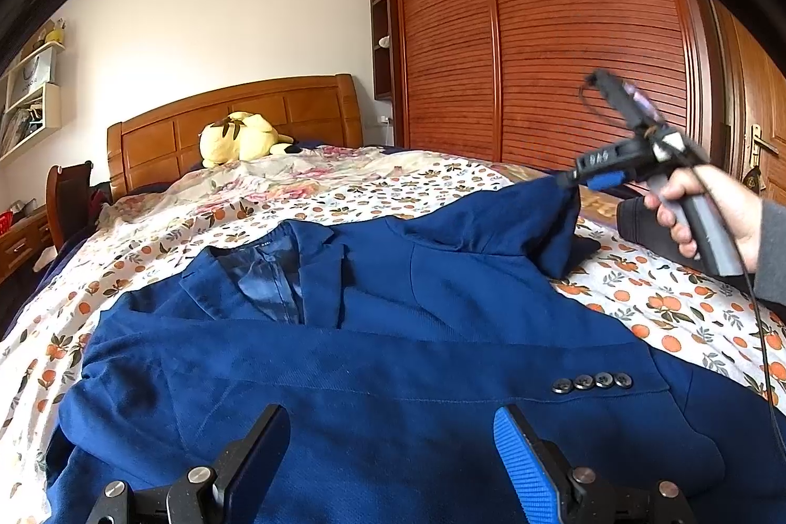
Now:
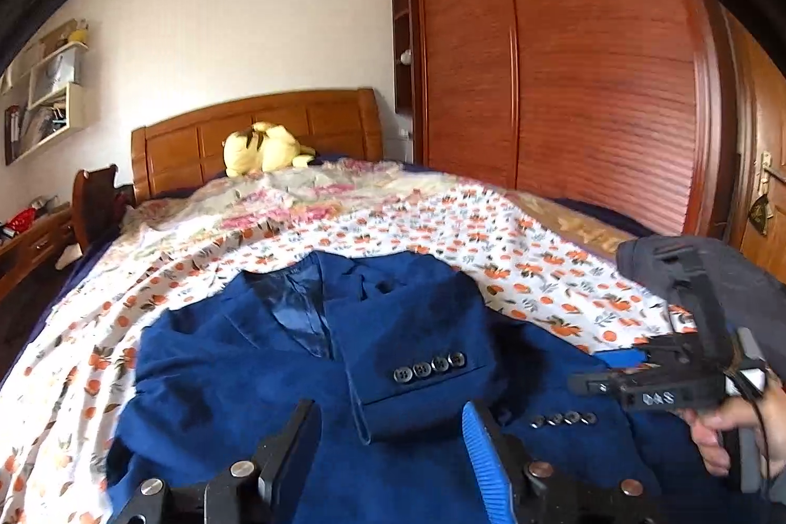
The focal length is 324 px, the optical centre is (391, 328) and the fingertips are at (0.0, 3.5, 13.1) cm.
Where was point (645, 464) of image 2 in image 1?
[696, 431]
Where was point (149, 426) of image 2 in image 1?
[86, 413]
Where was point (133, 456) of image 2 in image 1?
[73, 449]
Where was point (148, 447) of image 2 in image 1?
[84, 437]
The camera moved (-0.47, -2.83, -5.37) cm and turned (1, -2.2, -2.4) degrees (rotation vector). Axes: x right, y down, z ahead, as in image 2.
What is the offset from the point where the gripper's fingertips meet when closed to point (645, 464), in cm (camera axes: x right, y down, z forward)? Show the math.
In image 1: (696, 431)
Lens distortion: too large to triangulate
Depth ≈ 16.3 cm
Right of the camera ≈ 18.4 cm
Down from the camera ≈ 9.8 cm
From the fingertips = (right, down, depth) - fingertips = (18.4, 9.8, 16.3) - (0.0, 3.5, 13.1) = (18.4, 6.3, 3.2) cm
Would closing now pinch that exact spot? no
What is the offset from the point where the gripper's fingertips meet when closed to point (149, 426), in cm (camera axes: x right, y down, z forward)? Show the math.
In image 1: (86, 413)
Lens distortion: too large to triangulate
Depth ≈ 19.6 cm
Right of the camera ≈ -19.3 cm
Down from the camera ≈ 7.8 cm
From the fingertips = (right, down, depth) - fingertips = (-19.3, 7.8, 19.6) - (0.0, 3.5, 13.1) = (-19.3, 4.3, 6.5) cm
Would closing now pinch that exact spot? no
